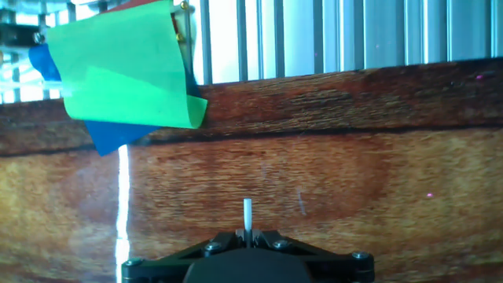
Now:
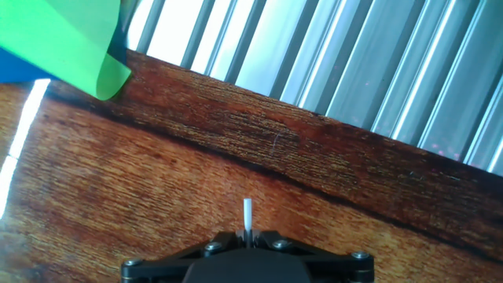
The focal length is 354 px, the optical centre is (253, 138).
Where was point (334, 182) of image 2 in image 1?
[394, 116]
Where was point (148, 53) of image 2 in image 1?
[213, 82]
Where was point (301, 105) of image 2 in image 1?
[342, 69]
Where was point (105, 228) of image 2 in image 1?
[232, 223]
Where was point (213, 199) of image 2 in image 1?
[304, 169]
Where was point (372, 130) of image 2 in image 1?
[406, 63]
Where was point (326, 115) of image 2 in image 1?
[365, 68]
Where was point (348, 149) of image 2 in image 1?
[393, 86]
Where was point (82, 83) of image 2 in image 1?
[178, 122]
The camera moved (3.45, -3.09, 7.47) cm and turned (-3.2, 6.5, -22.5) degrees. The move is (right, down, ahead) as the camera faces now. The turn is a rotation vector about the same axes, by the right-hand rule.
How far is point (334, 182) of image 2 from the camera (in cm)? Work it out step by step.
Match in image 1: (394, 116)
Lens distortion: small
Without the rotation = (394, 116) rotated by (3.2, -6.5, 22.5) degrees = (352, 144)
Shift in y = 144 - 182 = -38 px
Pixels from centre = 144 - 138 = 6 px
Depth = (focal length * move down - pixels from centre * move ahead) / shift = (354 * (-3.09) - 6 * 7.47) / (-38) = (-1093.86 - 44.82) / (-38) = -1138.68 / (-38) = 30.0 cm
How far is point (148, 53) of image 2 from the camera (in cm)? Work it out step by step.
Match in image 1: (213, 82)
Lens distortion: small
Without the rotation = (213, 82) rotated by (3.2, -6.5, 22.5) degrees = (201, 42)
Shift in x = 201 - 148 = 53 px
Pixels from centre = 201 - 253 = -52 px
Depth = (focal length * move right - pixels from centre * move ahead) / shift = (354 * 3.45 - (-52) * 7.47) / 53 = (1221.3 - (-388.44)) / 53 = 1609.74 / 53 = 30.4 cm
